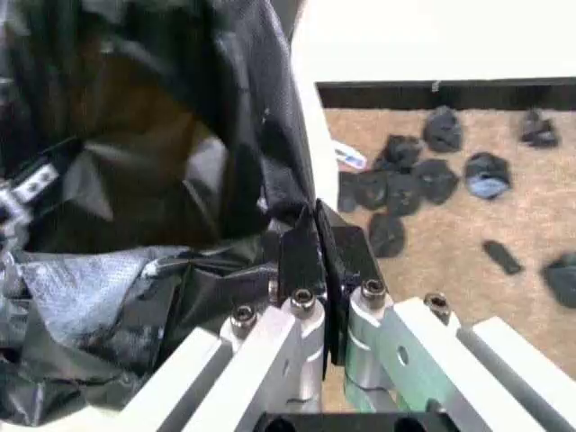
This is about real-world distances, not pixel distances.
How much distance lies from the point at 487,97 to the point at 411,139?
0.428 ft

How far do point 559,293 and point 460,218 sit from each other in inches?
5.63

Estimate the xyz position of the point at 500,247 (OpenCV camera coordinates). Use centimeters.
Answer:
(33.3, 3.7, 44.0)

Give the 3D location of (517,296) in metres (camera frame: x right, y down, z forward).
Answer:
(0.338, 0.087, 0.413)

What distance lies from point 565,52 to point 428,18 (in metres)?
0.198

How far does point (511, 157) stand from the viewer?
47.6 cm

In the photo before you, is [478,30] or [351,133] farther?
[351,133]

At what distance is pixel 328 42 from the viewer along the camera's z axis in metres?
0.509

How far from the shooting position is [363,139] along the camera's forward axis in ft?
1.869

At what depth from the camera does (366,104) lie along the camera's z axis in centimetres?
58.0

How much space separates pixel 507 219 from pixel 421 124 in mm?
184

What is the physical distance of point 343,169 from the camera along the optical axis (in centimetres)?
55.9

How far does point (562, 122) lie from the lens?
469 millimetres

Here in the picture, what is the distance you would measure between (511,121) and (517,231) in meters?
0.154

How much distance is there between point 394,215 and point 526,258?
0.191 m

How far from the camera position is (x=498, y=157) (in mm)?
480

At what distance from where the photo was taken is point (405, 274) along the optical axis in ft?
1.535

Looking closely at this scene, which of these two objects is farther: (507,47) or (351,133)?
(351,133)

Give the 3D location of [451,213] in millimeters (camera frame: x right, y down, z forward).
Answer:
(277, -2, 477)

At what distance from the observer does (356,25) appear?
1.543 feet
